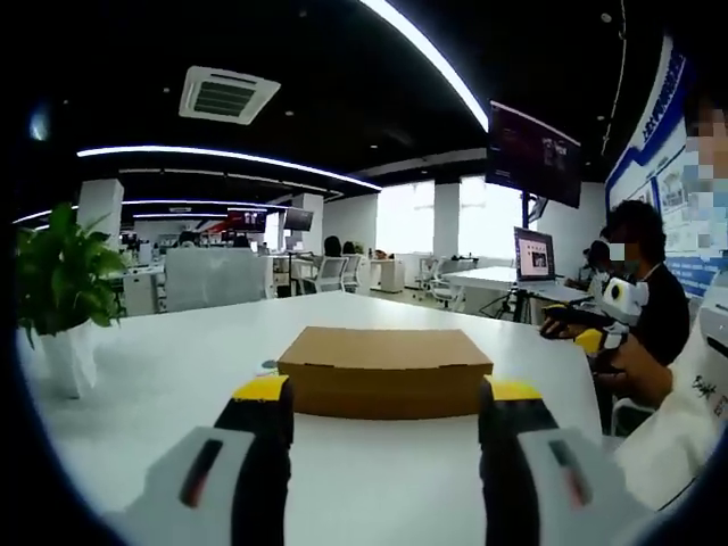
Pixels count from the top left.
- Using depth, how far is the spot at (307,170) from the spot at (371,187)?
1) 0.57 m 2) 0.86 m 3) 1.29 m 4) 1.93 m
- 4
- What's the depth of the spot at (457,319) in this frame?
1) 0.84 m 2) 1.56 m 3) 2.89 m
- 1
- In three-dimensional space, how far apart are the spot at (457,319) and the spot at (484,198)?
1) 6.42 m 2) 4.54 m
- 2
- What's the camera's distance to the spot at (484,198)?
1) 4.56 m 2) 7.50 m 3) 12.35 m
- 1
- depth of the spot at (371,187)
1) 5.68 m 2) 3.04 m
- 1
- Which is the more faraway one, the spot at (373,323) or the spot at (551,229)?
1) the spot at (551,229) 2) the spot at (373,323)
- 1
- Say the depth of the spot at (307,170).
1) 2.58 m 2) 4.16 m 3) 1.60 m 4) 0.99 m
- 2
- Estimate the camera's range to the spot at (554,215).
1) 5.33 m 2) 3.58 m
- 2
